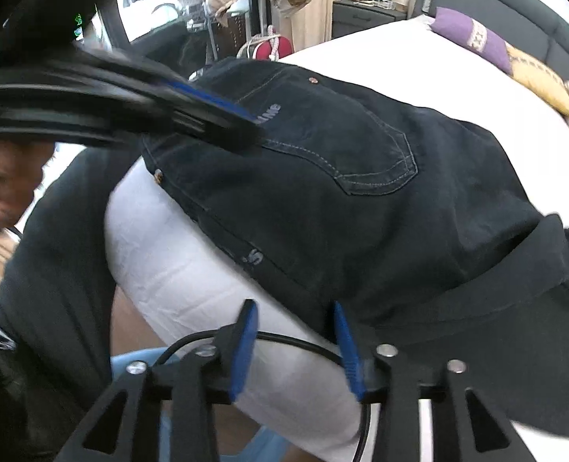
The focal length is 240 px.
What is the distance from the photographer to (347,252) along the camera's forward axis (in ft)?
0.396

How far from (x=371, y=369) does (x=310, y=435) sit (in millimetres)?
76

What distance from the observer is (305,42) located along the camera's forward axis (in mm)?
1297

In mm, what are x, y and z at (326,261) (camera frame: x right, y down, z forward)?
(21, 15, 119)

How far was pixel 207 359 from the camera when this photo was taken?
0.068 meters

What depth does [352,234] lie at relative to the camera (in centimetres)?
12.4

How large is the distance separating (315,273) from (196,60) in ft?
5.544

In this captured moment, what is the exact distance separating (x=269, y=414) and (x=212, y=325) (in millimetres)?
61

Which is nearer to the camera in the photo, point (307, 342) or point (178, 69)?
point (307, 342)

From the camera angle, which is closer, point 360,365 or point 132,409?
point 132,409

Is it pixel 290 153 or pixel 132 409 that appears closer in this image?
pixel 132 409

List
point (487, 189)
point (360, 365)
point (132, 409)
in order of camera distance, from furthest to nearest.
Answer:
point (487, 189) → point (360, 365) → point (132, 409)

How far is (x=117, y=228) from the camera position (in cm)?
15.9

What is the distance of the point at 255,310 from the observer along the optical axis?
4.22 inches

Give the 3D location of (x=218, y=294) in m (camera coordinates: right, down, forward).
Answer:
(-0.039, 0.036, 0.133)

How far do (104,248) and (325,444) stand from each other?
210 millimetres

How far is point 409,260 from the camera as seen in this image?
0.383 feet

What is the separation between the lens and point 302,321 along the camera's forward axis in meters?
0.112

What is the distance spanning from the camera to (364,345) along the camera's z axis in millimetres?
77

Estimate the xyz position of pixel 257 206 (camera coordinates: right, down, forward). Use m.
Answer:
(-0.015, -0.013, 0.133)

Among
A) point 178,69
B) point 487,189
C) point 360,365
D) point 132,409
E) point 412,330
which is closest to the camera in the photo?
point 132,409

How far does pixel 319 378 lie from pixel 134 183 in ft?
0.661

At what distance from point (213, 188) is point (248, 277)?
0.057 m
